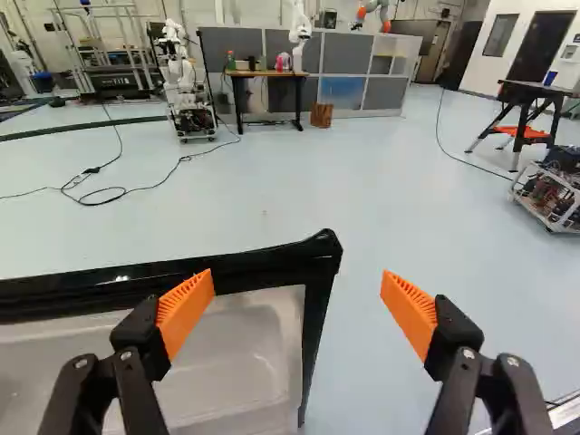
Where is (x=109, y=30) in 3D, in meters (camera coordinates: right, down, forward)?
(-4.397, -4.541, 4.746)

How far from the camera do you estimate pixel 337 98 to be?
3691 millimetres

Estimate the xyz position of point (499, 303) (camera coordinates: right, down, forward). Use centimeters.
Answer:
(103.9, 39.7, 110.3)

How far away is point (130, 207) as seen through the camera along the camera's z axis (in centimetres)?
164.9

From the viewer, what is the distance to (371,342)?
35.33 inches

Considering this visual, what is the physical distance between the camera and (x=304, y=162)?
7.849 feet

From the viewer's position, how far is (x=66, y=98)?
14.797ft

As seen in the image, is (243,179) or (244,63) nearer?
(243,179)

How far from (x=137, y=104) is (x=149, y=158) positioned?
9.637ft

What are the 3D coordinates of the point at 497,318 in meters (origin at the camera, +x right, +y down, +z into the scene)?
(0.965, 0.449, 1.037)

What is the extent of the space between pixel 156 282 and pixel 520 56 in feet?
33.709

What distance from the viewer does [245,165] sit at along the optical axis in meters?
2.290

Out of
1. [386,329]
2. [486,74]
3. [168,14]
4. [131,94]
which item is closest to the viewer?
[386,329]

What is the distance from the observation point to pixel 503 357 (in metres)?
0.102

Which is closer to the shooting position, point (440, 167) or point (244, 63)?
point (440, 167)

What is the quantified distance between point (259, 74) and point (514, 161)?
3.208 meters

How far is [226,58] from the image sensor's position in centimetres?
291.8

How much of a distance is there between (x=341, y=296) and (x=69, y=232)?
1805 mm

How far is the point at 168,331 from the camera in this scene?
12.0cm

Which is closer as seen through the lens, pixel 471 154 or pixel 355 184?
pixel 355 184

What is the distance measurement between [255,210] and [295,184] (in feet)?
1.740

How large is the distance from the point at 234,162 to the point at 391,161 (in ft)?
5.798

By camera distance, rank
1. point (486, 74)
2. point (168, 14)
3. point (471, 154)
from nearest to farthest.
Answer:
point (471, 154)
point (168, 14)
point (486, 74)
